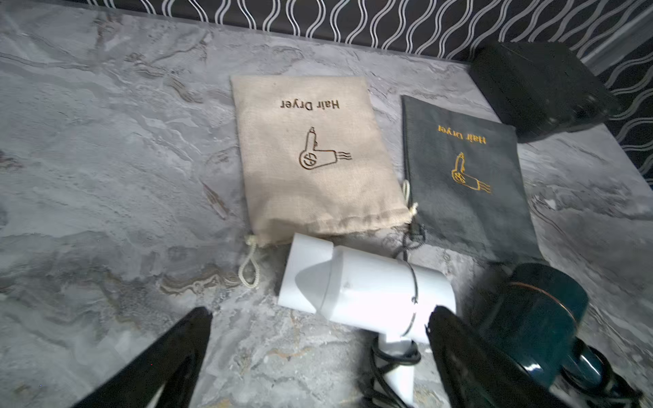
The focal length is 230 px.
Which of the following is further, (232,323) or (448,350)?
(232,323)

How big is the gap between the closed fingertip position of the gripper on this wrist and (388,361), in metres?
0.14

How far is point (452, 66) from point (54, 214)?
0.67m

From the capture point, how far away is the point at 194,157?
0.926 ft

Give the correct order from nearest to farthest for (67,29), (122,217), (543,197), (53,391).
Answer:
(53,391) < (122,217) < (67,29) < (543,197)

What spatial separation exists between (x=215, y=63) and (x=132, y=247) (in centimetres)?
26.9

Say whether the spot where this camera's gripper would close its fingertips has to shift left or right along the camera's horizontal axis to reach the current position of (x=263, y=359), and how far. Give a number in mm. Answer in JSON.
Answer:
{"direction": "left", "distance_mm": 55}

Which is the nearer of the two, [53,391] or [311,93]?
[53,391]

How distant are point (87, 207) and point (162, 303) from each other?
0.12 meters

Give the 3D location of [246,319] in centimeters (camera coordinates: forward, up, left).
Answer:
(22.6, -11.7, 7.4)

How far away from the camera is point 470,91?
46.8cm

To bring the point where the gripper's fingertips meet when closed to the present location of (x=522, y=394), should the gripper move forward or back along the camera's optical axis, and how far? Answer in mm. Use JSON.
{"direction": "back", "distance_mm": 40}

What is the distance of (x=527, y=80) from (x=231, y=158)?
20.36 inches

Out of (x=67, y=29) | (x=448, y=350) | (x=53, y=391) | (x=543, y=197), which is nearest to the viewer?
(x=448, y=350)

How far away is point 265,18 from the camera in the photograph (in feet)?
1.34

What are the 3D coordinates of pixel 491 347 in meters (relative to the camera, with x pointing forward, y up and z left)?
(0.070, -0.044, -0.052)

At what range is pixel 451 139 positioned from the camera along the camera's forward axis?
0.40 meters

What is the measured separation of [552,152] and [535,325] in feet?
1.25

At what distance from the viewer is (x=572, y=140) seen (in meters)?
0.48

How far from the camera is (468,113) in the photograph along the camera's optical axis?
1.439 ft

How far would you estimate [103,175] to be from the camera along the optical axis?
0.25m

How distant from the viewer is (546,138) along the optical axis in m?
0.46

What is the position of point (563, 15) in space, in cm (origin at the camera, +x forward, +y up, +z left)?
(48.2, 35.1, -51.3)

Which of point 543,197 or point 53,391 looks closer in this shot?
point 53,391

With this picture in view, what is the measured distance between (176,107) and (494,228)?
0.48 metres

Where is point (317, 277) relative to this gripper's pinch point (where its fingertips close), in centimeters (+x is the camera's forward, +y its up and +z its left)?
(11.1, -2.1, 0.4)

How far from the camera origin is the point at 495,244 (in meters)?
0.33
